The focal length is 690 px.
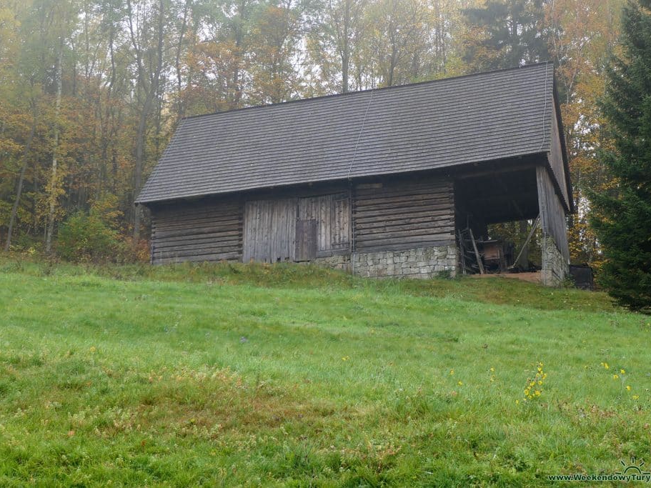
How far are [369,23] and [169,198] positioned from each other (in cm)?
2080

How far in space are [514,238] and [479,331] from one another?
2403cm

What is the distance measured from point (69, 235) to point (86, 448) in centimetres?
2468

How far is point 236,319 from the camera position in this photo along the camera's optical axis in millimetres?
14872

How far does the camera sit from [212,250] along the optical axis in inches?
1120

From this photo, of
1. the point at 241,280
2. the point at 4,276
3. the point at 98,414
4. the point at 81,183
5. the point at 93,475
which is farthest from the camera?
the point at 81,183

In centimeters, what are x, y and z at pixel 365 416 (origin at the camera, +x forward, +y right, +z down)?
(749, 43, 187)

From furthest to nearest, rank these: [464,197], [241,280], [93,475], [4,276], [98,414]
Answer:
[464,197] > [241,280] > [4,276] > [98,414] > [93,475]

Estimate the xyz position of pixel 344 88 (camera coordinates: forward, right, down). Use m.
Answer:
(42.64, 1.19, -9.57)

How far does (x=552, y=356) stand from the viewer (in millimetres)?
12259

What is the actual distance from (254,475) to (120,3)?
39.5 meters

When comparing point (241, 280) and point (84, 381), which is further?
point (241, 280)

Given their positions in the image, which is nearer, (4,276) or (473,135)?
(4,276)

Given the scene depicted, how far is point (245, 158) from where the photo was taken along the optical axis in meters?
29.5

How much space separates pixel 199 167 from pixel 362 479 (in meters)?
24.9

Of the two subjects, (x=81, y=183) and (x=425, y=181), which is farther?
(x=81, y=183)

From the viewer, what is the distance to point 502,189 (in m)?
28.1

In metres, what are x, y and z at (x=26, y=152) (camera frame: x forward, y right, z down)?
(35.04, -15.22, -4.66)

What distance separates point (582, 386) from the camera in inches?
370

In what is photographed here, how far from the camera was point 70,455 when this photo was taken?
21.1ft

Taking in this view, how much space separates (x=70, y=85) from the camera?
1671 inches

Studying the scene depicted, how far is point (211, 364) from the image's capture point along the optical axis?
9922mm

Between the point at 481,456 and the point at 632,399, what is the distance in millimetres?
3142
